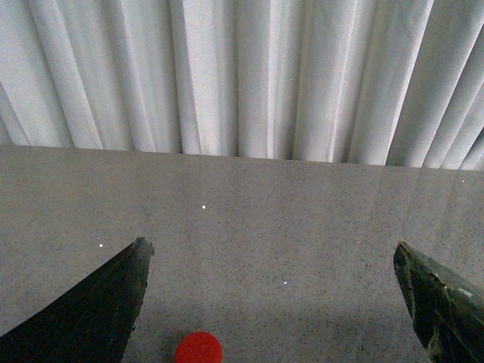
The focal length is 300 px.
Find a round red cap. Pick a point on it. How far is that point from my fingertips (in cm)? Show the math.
Where the fingertips would meet: at (268, 249), depth: about 10.2 cm
Round red cap: at (198, 349), depth: about 23.5 cm
Ahead = object depth - fingertip depth = 23.5 - 10.2 = 13.3 cm
Right of the fingertips: about -4.3 cm
Down from the fingertips: about 10.7 cm
Distance = sqrt(ahead^2 + right^2 + down^2) = sqrt(13.3^2 + (-4.3)^2 + 10.7^2) = 17.6 cm
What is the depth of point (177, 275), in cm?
39.8
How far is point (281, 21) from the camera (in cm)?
55.3
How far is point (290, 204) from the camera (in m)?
0.537
